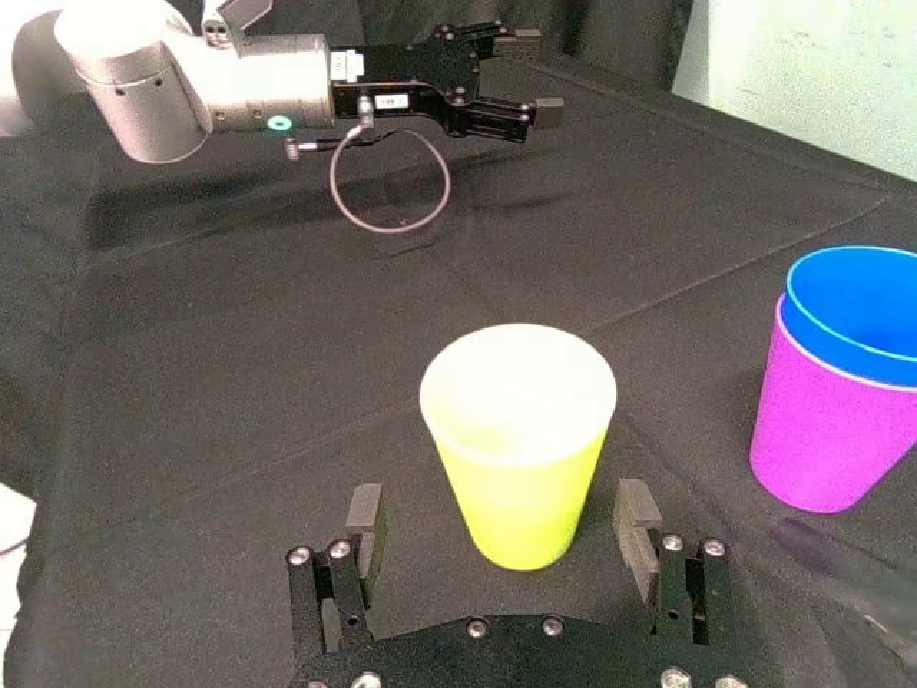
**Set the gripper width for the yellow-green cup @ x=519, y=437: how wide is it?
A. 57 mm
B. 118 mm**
A.

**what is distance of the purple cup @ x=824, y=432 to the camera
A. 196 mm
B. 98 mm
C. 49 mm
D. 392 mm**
A.

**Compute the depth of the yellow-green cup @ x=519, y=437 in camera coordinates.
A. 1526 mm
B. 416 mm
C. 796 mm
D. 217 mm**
D.

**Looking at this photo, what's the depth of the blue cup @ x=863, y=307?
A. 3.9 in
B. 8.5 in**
B.

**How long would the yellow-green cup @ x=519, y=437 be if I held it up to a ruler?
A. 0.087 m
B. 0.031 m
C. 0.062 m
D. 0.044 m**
A.

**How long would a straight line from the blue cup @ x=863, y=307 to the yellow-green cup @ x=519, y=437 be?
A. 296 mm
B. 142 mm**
B.

